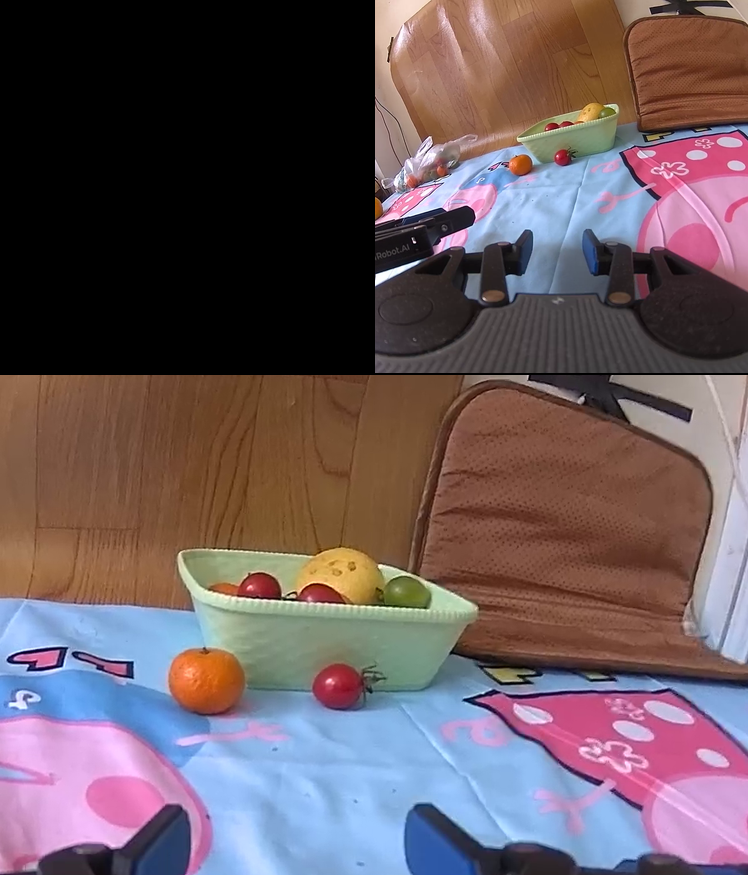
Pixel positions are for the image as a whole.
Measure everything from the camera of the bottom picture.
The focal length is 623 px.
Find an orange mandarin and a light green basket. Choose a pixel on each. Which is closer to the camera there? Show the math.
Orange mandarin: pixel (207, 678), depth ≈ 29.5 cm
Light green basket: pixel (334, 654), depth ≈ 33.8 cm
Depths: 29.5 < 33.8
Closer: orange mandarin
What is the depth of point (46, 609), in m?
0.42
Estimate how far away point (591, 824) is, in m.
0.25
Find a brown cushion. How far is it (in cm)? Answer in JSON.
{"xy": [567, 533], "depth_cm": 56.6}
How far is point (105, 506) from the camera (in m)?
0.49
